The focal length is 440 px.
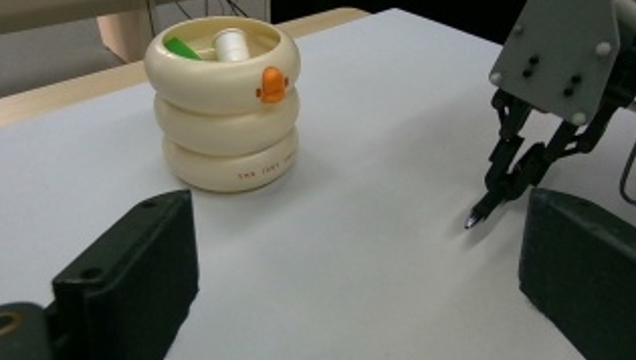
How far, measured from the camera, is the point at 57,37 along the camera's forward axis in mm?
2241

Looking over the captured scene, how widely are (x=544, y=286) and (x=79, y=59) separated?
2.351 metres

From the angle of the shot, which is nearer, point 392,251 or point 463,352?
point 463,352

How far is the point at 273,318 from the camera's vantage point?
242mm

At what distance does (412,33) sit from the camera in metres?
0.609

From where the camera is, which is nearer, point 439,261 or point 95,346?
point 95,346

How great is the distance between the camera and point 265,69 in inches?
10.58

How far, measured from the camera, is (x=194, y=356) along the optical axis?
222mm

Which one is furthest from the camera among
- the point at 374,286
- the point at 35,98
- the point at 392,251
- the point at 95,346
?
the point at 35,98

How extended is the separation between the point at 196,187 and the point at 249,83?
0.099 meters

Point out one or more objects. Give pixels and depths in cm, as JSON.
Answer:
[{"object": "pen", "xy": [477, 217], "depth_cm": 30.1}]

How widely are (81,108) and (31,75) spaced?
1.844 meters

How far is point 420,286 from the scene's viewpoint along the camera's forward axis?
264 mm

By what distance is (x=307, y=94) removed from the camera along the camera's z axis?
0.450 meters

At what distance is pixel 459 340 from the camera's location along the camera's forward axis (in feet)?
0.773

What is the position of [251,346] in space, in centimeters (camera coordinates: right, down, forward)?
(-3.5, 8.7, 22.7)

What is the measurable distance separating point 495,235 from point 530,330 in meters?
0.074

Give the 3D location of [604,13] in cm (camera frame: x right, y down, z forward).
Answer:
(12.7, -7.4, 19.1)
